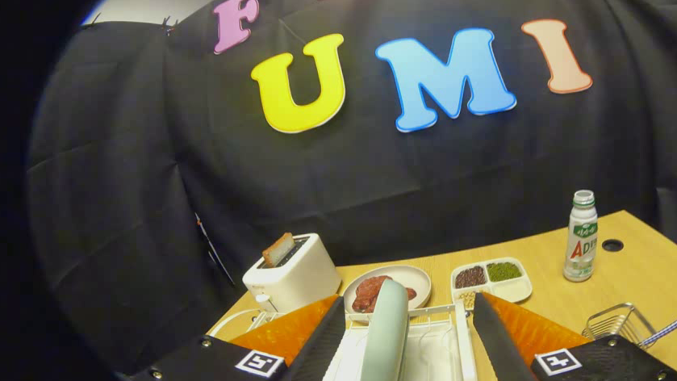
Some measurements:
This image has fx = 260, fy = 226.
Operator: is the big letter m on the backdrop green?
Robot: no, the m is blue.
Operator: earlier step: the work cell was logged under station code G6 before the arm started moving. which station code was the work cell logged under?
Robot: it was logged under station code G6.
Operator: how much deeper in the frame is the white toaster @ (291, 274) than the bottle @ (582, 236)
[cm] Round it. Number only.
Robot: 19
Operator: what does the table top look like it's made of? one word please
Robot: wood
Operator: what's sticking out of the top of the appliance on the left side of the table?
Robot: a slice of bread
